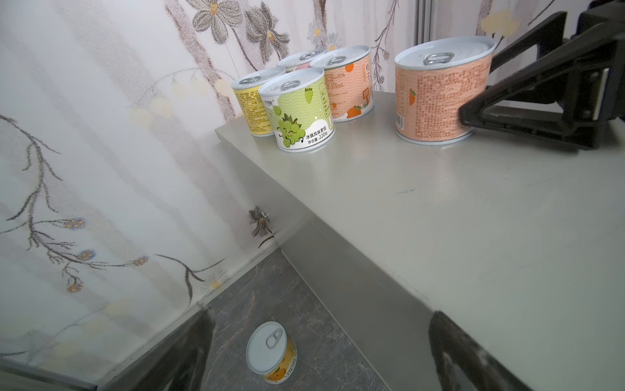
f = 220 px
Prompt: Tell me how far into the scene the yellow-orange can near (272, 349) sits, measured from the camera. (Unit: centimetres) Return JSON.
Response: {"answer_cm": 37.8}

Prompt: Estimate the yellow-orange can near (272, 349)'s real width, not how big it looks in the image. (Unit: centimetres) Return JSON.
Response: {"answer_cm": 9.3}

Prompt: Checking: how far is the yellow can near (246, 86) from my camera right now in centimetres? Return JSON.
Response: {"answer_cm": 26.7}

